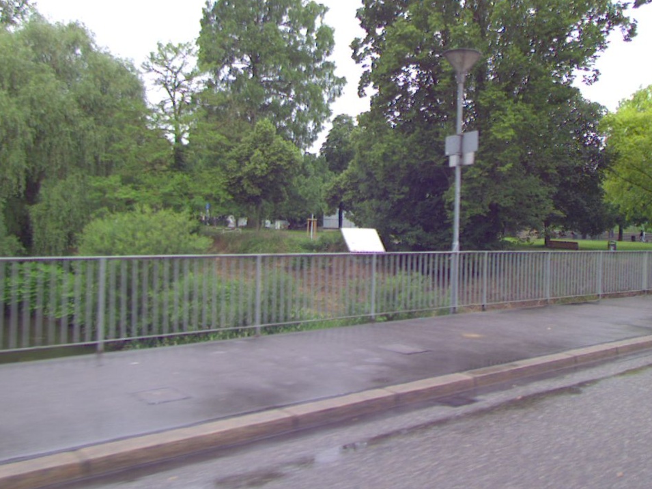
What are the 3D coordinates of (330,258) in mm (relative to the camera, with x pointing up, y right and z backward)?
(-186, 50, -9385)

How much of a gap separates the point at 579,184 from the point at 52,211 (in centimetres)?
3836

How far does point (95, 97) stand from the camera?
5260 centimetres

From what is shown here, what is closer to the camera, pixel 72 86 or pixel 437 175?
pixel 437 175

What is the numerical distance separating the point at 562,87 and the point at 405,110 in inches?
315

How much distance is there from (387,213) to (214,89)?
24496 mm

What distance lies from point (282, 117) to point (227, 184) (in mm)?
16674

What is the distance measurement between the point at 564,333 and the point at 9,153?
46.1m

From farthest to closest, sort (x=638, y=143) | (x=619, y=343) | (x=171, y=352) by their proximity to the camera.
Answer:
(x=638, y=143), (x=171, y=352), (x=619, y=343)

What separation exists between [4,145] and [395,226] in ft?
93.3

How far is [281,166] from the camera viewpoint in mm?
51118

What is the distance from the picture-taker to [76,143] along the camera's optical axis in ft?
166

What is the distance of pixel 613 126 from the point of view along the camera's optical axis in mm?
47214

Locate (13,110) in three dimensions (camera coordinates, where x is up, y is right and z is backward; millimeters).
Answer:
(8765, -21260, -45990)

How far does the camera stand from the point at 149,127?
5333cm

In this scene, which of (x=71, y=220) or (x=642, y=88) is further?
(x=642, y=88)

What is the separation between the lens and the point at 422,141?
117 ft

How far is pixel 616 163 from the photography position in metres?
51.7

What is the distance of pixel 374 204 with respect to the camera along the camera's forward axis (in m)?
39.2

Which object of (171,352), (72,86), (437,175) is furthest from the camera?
(72,86)

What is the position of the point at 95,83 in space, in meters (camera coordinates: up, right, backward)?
(12.44, -18.53, -54.02)

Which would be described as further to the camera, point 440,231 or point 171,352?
point 440,231

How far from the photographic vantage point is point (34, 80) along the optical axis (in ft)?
162
